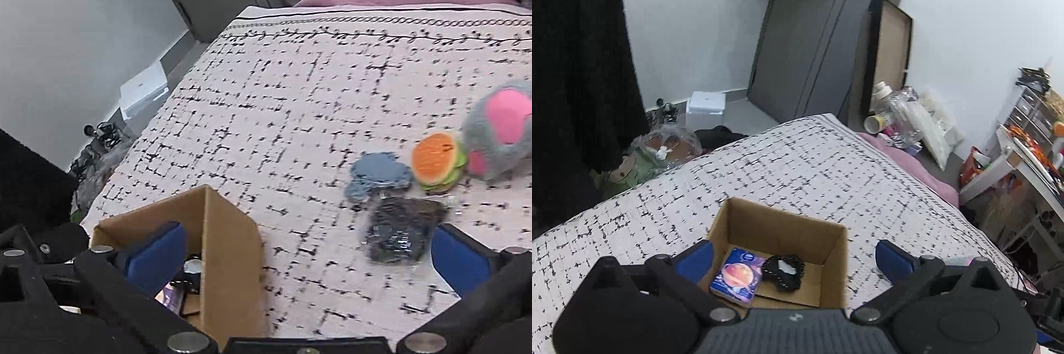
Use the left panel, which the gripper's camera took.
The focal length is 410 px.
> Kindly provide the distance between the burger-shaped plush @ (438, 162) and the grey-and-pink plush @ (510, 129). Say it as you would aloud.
Seven centimetres.
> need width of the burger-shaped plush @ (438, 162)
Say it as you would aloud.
Five centimetres.
